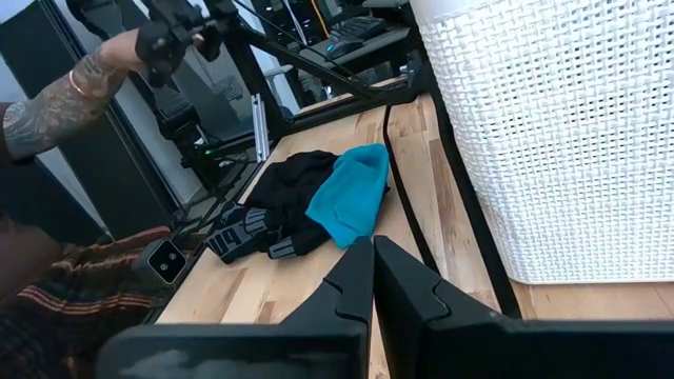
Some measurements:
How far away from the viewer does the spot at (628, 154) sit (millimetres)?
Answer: 165 mm.
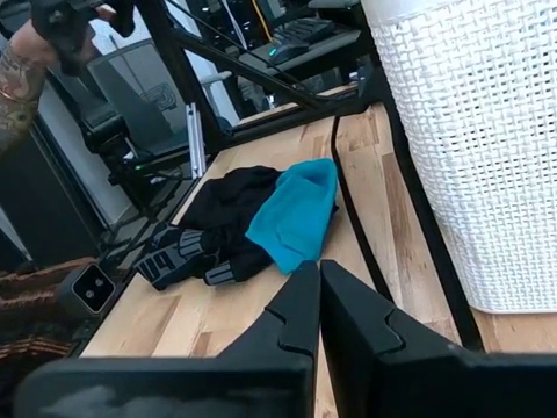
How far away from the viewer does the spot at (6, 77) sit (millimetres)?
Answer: 499 mm.
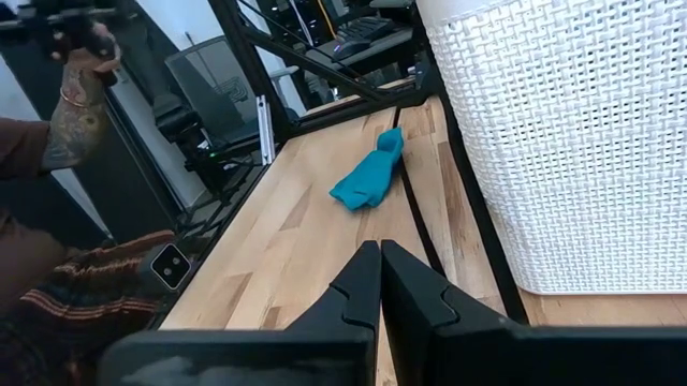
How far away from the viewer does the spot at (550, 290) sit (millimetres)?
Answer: 232 mm.
